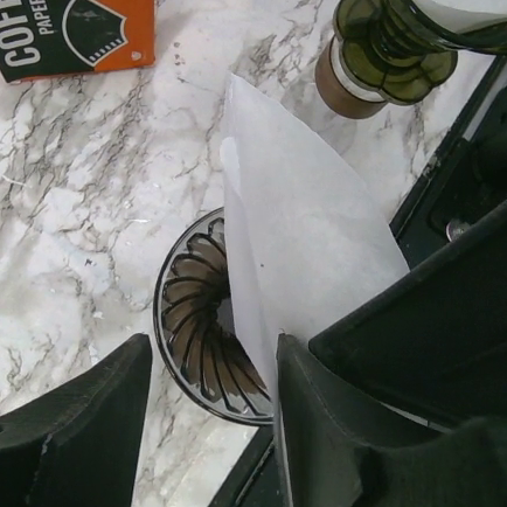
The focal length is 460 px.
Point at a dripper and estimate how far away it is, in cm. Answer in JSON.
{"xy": [202, 317], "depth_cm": 25.9}
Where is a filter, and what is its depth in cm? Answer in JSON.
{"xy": [307, 234], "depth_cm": 15.9}
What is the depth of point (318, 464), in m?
0.080
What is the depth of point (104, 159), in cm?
41.2
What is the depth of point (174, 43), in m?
0.437
